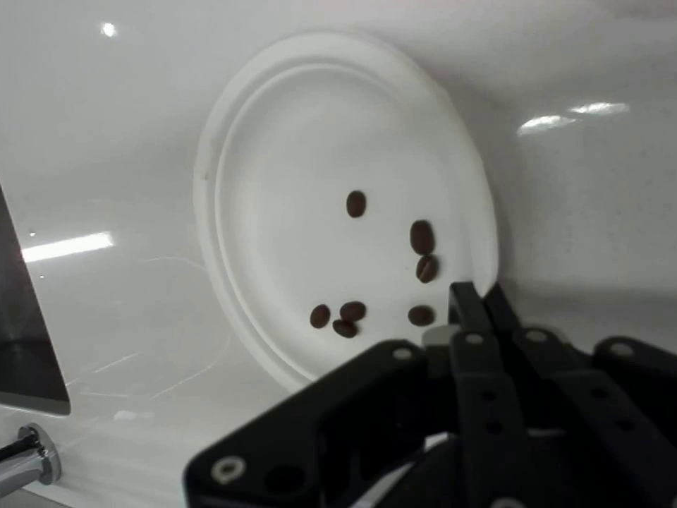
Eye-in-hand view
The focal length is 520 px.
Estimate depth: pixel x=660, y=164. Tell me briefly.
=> Somewhere near 13.7 cm.
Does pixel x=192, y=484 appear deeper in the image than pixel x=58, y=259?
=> nope
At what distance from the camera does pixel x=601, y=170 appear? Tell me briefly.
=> The camera is 14.6 cm from pixel x=601, y=170.
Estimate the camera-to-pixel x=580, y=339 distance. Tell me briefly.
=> It's about 15.9 cm away.
